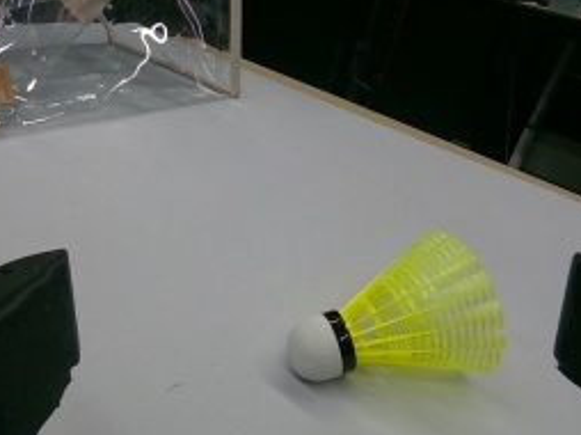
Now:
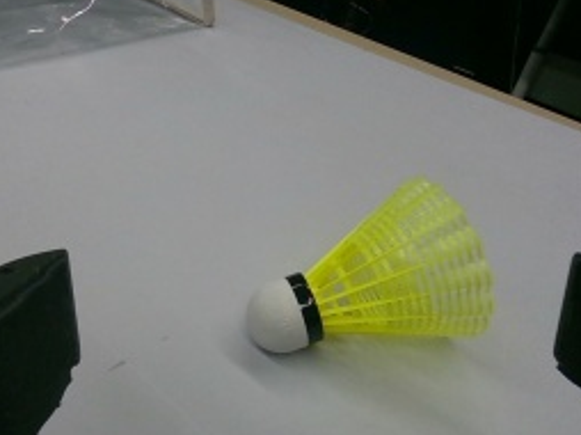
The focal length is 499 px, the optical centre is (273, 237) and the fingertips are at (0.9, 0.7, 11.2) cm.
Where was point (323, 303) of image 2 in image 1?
[356, 336]
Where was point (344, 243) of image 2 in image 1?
[373, 285]
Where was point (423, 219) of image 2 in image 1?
[442, 265]
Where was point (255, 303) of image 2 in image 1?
[295, 335]
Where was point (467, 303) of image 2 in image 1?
[482, 338]
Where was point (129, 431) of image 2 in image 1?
out of view
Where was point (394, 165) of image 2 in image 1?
[407, 224]
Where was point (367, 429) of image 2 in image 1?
out of view
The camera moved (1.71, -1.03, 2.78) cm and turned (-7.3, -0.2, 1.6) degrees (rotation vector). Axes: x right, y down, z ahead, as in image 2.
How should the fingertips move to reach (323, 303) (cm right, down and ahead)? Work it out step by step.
Match in image 1: (356, 336)
Lens distortion: small
With the camera's turn undone = (356, 336) rotated by (7.3, 0.2, -1.6) degrees = (358, 269)
Parallax in x = 358 - 323 = 35 px
Pixels from centre = 358 - 273 = 85 px
Depth = (focal length * move right - pixels from centre * move ahead) / parallax = (499 * 1.71 - 85 * 2.78) / 35 = (853.29 - 236.3) / 35 = 616.99 / 35 = 17.6 cm
Right of the camera = (x - centre x) * depth / focal length = (323 - 273) * 17.6 / 499 = 1.8 cm
Down from the camera = (y - centre y) * depth / focal length = (303 - 237) * 17.6 / 499 = 2.3 cm
From the fingertips = (right, down, depth) - fingertips = (1.8, 2.3, 17.6) - (0.9, 0.7, 11.2) = (0.9, 1.6, 6.4) cm
Is that point where the fingertips would close? no
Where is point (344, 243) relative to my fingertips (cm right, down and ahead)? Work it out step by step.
Match in image 1: (373, 285)
Lens distortion: small
With the camera's turn undone = (373, 285) rotated by (7.3, 0.2, -1.6) degrees = (375, 218)
Parallax in x = 375 - 344 = 31 px
Pixels from centre = 375 - 273 = 102 px
Depth = (focal length * move right - pixels from centre * move ahead) / parallax = (499 * 1.71 - 102 * 2.78) / 31 = (853.29 - 283.56) / 31 = 569.73 / 31 = 18.4 cm
Right of the camera = (x - centre x) * depth / focal length = (344 - 273) * 18.4 / 499 = 2.6 cm
Down from the camera = (y - centre y) * depth / focal length = (243 - 237) * 18.4 / 499 = 0.2 cm
From the fingertips = (right, down, depth) - fingertips = (2.6, 0.2, 18.4) - (0.9, 0.7, 11.2) = (1.7, -0.5, 7.2) cm
Is that point where the fingertips would close? no
